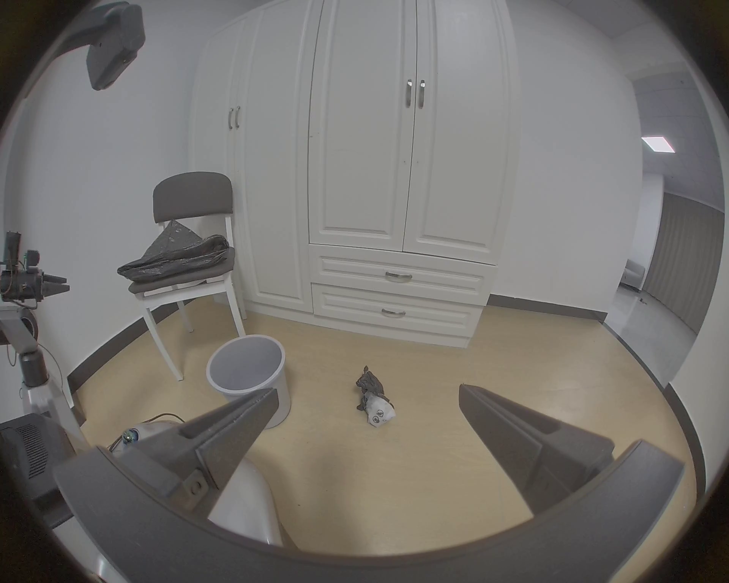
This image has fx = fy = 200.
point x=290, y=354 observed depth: 83.3 cm
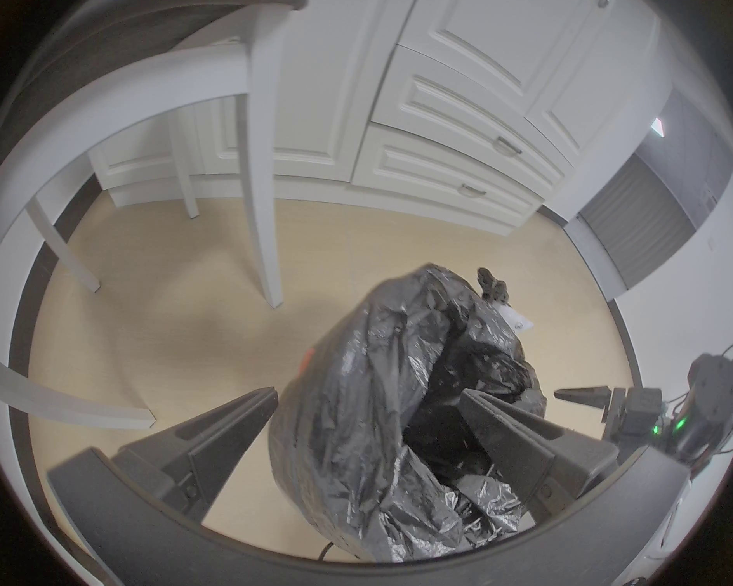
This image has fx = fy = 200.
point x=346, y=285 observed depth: 45.3 cm
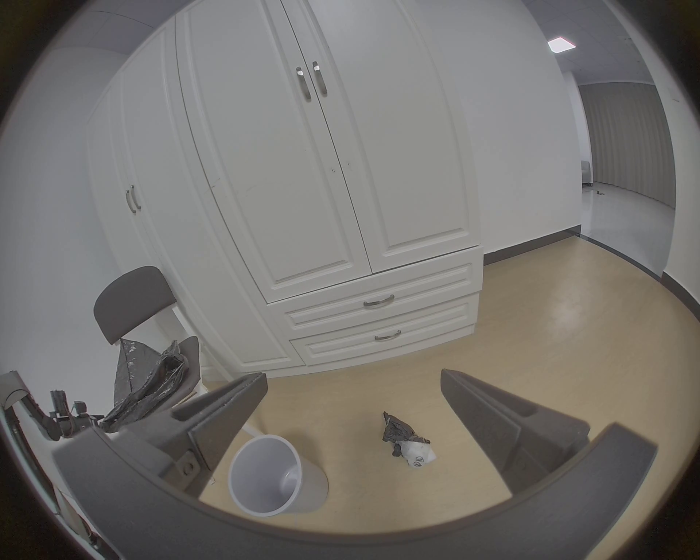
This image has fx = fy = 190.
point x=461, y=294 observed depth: 64.7 cm
